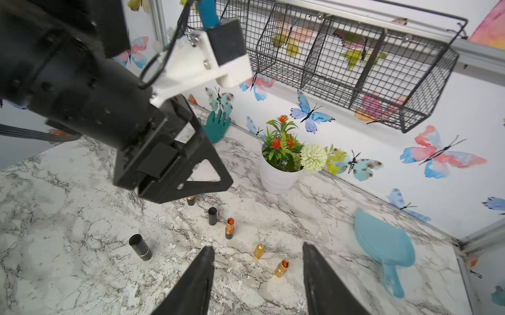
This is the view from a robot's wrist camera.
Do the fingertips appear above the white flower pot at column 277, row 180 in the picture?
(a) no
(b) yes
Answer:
a
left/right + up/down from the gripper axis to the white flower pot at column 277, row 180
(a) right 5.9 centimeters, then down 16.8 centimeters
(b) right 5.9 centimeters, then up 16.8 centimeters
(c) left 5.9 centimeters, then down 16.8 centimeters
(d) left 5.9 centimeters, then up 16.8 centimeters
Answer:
a
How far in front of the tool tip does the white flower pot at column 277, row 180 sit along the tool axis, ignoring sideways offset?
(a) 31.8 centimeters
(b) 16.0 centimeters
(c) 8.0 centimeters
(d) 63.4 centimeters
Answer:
a
